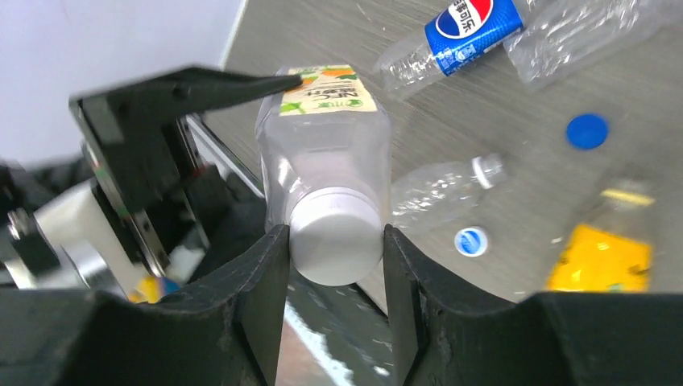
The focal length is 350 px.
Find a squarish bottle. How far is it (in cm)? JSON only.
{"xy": [323, 126], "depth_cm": 16.3}
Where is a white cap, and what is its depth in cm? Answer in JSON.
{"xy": [335, 221], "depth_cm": 13.0}
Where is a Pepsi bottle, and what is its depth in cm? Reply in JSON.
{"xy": [475, 23], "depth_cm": 31.0}
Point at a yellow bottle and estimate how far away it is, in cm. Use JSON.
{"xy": [606, 259], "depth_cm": 25.5}
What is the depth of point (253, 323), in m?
0.087
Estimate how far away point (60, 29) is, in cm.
51.0
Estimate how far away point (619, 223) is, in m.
0.258
